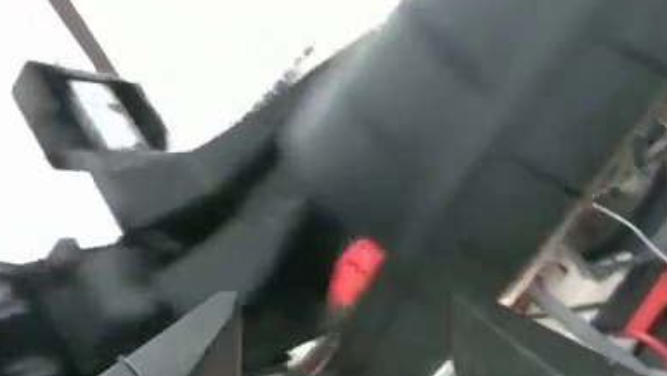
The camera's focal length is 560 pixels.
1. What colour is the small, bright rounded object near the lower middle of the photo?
Bright red or pinkish red.
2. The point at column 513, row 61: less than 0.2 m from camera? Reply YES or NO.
YES
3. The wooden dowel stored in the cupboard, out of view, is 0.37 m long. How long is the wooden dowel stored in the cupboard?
The wooden dowel is 0.37 m long.
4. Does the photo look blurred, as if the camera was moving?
Yes, it does.
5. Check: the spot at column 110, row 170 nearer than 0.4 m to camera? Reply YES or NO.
YES
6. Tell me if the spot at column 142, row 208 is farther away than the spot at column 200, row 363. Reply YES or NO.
YES
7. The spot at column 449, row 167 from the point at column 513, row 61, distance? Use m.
0.023 m
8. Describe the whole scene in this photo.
A blurry, tilted view shows large dark grey or black surfaces crossing the frame, with a dark frame-like object against a bright white background at the upper left. A small, vivid rounded object sits near the lower middle, and there is clutter along the right edge. Two dark angular gripper fingers poke in from the bottom.
